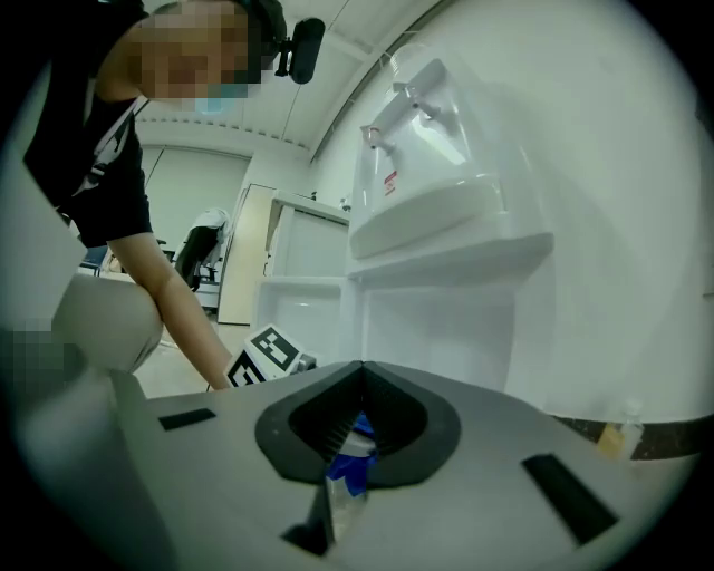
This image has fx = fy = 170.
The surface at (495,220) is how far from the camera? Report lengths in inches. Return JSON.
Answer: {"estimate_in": 3.9}
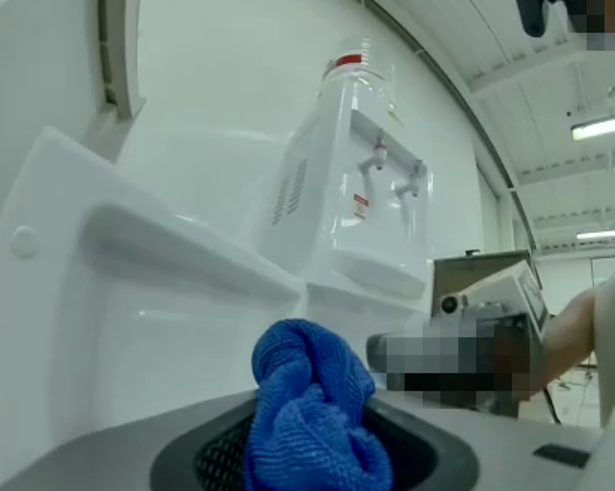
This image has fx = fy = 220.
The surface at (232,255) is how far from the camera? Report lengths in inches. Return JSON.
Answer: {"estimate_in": 6.4}
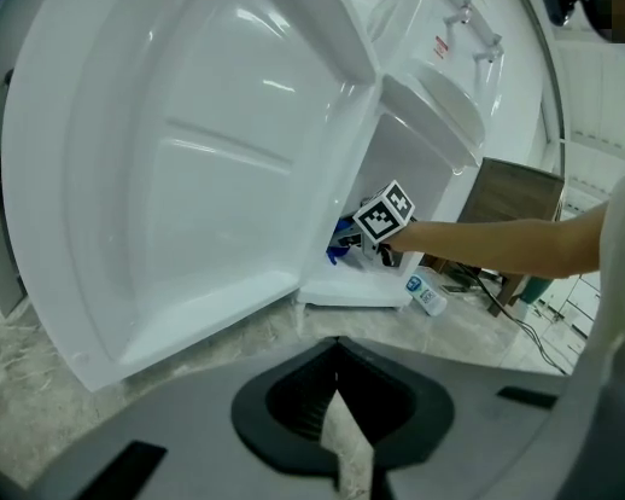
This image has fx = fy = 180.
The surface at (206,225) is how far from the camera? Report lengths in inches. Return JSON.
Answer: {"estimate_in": 6.1}
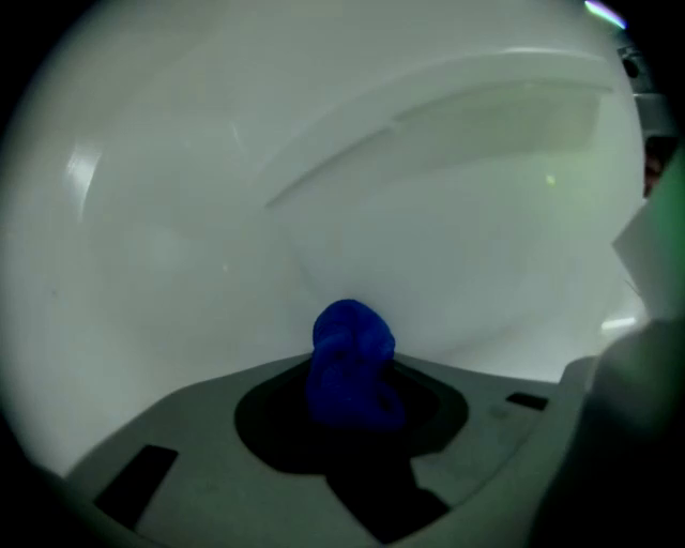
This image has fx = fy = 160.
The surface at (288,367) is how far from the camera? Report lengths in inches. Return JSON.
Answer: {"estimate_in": 3.0}
